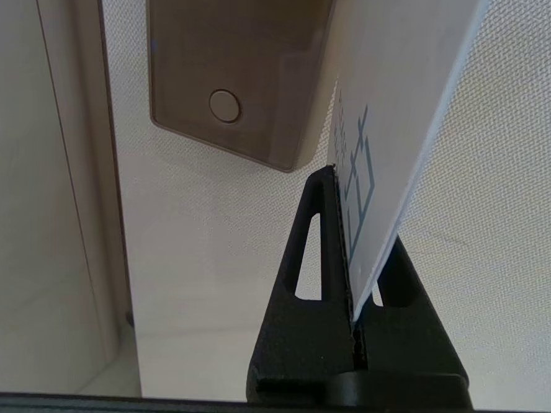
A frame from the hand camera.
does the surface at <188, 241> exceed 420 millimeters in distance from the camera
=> No
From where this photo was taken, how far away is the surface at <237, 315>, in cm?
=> 25.2 centimeters
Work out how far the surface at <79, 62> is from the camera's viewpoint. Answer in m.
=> 0.541 meters
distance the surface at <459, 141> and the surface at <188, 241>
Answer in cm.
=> 13.9 centimeters
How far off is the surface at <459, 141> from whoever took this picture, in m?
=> 0.141 meters
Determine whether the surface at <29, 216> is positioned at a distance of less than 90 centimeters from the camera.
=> Yes
